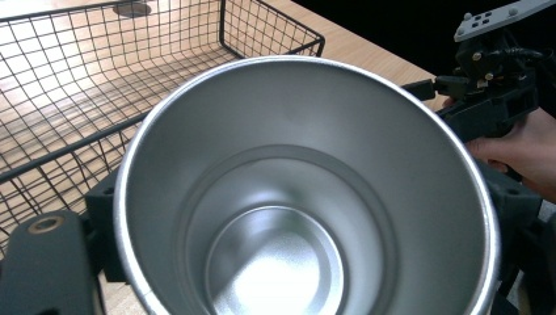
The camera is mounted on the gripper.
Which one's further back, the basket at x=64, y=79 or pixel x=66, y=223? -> It's the basket at x=64, y=79.
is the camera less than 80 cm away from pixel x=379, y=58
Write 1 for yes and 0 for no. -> 1
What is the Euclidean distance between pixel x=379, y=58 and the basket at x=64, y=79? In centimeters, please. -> Estimated: 40.3 cm.
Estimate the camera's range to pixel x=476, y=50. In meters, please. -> I'd say 0.229 m.
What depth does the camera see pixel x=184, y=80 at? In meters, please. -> Maybe 0.317 m.
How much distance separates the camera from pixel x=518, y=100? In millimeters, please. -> Depth: 235 mm.
